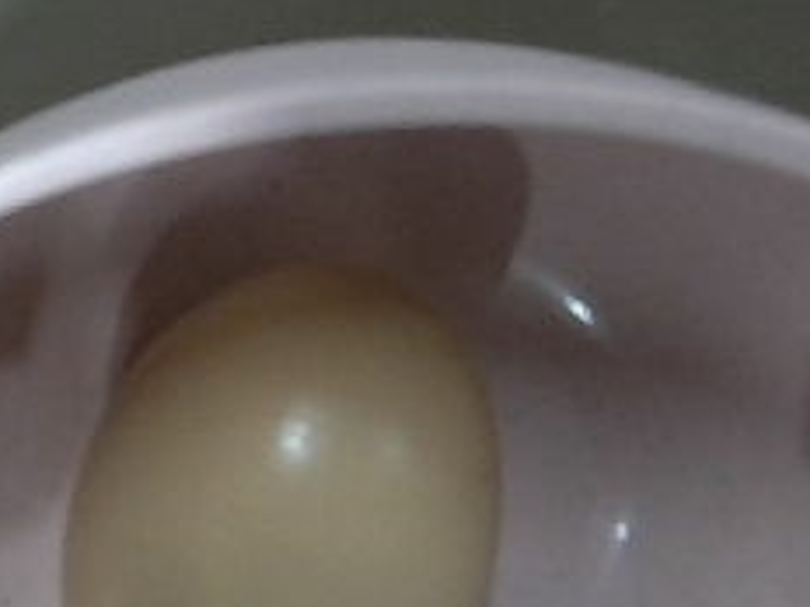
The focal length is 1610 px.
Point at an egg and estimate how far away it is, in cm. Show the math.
Location: (284, 538)
Opposite edges: (79, 489), (489, 591)
Apparent span = sqrt((489 - 79)^2 + (591 - 489)^2) = 422 px
Real span ≈ 4.3 cm
Distance from the camera = focal length * real span / apparent span = 1610 * 4.3 / 422 = 16.4 cm
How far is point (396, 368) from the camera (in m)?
0.159
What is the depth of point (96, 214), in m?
0.168
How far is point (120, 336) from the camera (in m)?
0.176
